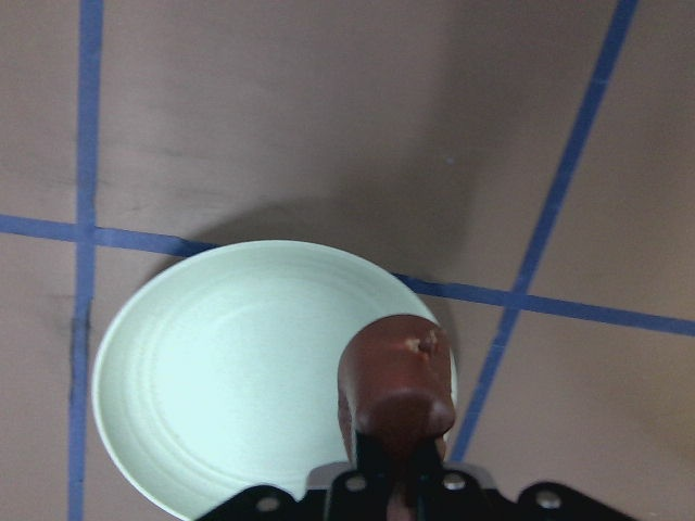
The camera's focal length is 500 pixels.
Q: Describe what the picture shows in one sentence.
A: A black gripper is at a smooth reddish-brown object over a round white dish, which rests on a brownish surface crossed by blue lines.
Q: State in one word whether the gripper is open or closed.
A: Closed
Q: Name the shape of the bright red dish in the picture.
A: The dish is round, but it is white rather than bright red.
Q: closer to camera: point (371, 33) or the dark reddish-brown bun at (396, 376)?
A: dark reddish-brown bun at (396, 376)
